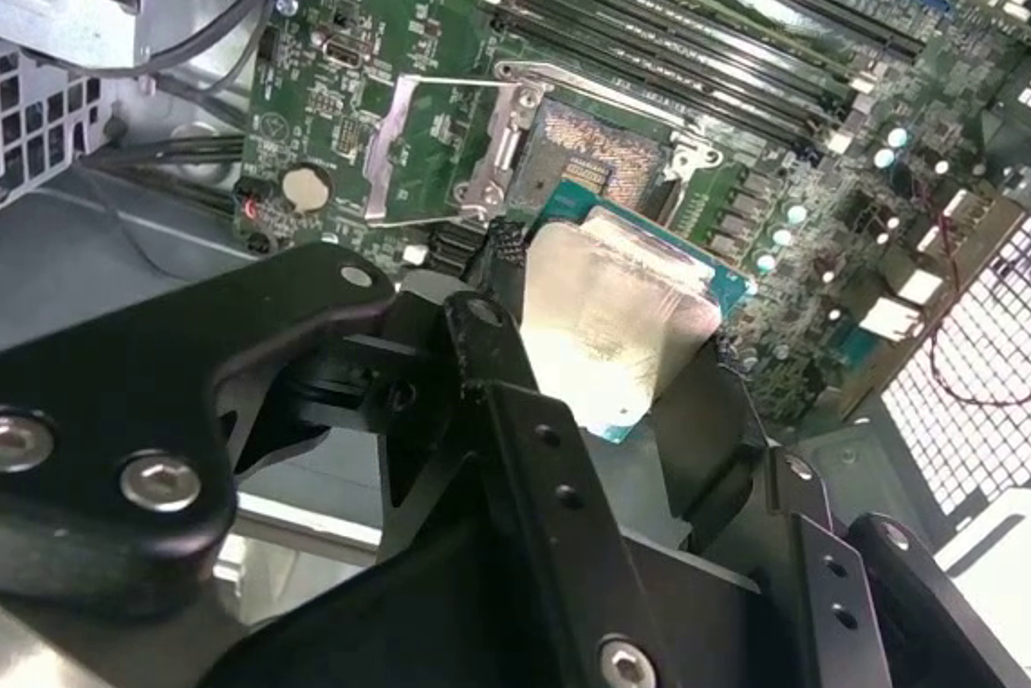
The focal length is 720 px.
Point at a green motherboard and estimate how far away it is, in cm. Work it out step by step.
Position in the image: (773, 92)
Edge pixels: (244, 176), (981, 176)
Size in pixels = 981 - 244 = 737 px
Physical size ≈ 32.2 cm
Distance = focal length * physical size / size in pixels = 720 * 32.2 / 737 = 31.5 cm
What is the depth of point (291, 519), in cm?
22.8
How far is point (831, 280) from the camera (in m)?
0.339
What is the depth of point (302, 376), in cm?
9.9
